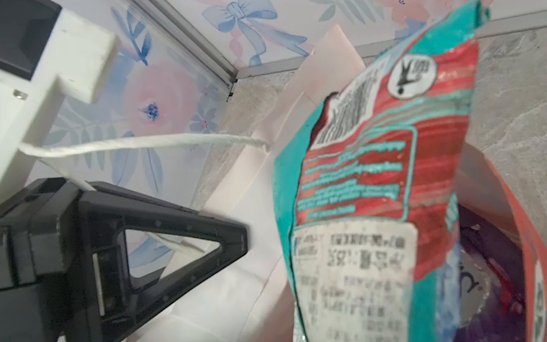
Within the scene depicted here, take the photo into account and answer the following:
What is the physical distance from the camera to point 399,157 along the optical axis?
71mm

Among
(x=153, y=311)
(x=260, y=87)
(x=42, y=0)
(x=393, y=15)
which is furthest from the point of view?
(x=260, y=87)

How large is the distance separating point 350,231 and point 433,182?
0.018 meters

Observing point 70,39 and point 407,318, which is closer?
point 407,318

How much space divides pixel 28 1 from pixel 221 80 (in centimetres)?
62.7

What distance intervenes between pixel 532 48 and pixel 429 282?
45.1 cm

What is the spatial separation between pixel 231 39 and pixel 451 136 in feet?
2.267

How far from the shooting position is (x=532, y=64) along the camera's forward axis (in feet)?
1.274

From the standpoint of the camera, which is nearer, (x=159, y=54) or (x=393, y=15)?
(x=393, y=15)

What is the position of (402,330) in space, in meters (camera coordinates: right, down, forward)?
(0.023, 0.027, 0.066)

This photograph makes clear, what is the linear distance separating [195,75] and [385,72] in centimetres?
71.7

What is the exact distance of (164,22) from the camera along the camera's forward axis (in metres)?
0.700

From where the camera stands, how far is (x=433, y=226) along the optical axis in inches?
2.61

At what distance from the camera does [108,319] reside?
190 mm

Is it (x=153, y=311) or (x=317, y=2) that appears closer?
(x=153, y=311)

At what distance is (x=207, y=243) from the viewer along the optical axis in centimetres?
21.6

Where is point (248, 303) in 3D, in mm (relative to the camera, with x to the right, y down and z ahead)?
(-12, 70, 222)

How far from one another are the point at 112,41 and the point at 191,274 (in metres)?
0.108

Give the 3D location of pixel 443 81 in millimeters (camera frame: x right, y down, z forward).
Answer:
(32, -16, 69)

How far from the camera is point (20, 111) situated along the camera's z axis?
176mm

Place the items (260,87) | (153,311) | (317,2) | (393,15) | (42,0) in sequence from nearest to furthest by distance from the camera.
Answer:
(42,0), (153,311), (393,15), (317,2), (260,87)

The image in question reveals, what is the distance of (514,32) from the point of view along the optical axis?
42.7cm

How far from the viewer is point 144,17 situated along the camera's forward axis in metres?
0.693
